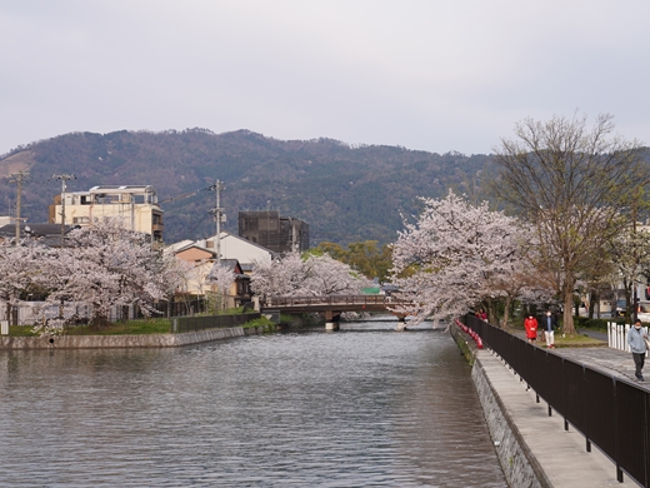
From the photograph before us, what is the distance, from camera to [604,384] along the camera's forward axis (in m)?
11.4

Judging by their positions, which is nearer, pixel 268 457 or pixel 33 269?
pixel 268 457

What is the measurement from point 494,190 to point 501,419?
3936 cm

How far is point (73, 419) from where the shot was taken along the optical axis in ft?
84.3

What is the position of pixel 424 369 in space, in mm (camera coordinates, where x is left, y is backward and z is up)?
(-4424, -42129, -5592)

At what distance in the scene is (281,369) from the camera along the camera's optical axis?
43911 mm

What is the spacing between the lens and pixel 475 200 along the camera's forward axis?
64.3 m

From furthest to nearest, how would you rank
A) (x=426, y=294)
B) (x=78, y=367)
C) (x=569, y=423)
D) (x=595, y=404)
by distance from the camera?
(x=426, y=294)
(x=78, y=367)
(x=569, y=423)
(x=595, y=404)

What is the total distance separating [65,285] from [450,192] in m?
28.2

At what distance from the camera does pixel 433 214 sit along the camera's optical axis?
5878cm

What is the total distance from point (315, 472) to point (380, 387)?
16850mm

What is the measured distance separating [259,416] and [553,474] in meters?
15.6

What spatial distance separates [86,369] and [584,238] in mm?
25734

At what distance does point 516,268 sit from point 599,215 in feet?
20.4

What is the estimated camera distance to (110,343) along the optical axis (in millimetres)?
65258

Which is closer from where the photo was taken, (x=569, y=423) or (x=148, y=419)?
(x=569, y=423)

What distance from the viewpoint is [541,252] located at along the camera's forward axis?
5072 centimetres

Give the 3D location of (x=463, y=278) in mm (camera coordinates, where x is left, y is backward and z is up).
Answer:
(-8116, -55558, -2020)

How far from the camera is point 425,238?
57.5 metres

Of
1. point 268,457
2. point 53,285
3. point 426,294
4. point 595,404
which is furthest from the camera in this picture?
point 53,285

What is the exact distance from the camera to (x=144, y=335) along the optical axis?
6600 cm

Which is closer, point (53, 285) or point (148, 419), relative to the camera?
point (148, 419)

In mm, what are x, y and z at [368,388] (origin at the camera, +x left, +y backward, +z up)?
(-1541, -33850, -5154)
